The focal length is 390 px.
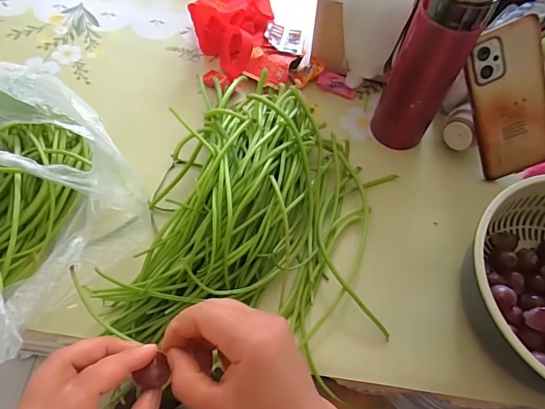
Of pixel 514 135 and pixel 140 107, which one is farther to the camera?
pixel 140 107

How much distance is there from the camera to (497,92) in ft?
1.488

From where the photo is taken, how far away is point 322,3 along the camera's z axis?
504 millimetres

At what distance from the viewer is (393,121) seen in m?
0.483

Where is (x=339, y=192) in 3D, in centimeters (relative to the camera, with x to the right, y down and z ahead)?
(8.0, -1.1, 47.2)

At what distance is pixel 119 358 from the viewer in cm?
22.6

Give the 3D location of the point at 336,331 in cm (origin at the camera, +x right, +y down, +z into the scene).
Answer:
(6.5, 13.1, 38.4)

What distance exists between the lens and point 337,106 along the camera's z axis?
553 mm

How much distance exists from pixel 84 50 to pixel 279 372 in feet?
1.760

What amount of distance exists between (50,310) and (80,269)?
1.88 inches

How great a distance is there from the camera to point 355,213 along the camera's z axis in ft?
1.487

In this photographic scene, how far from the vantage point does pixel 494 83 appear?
45.0cm

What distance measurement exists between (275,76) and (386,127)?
0.161 metres

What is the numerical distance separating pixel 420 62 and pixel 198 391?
38.2cm

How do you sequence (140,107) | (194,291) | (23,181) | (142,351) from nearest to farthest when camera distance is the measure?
(142,351)
(194,291)
(23,181)
(140,107)

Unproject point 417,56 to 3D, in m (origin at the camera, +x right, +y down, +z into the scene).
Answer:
(0.149, -0.149, 0.426)

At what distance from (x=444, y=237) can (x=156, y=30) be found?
1.608 feet

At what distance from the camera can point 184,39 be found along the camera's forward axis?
596 mm

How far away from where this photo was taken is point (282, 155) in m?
0.423

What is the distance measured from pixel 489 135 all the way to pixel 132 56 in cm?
47.9

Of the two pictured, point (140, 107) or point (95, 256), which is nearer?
point (95, 256)

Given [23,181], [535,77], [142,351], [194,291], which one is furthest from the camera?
[535,77]

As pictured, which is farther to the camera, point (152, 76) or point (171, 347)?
point (152, 76)
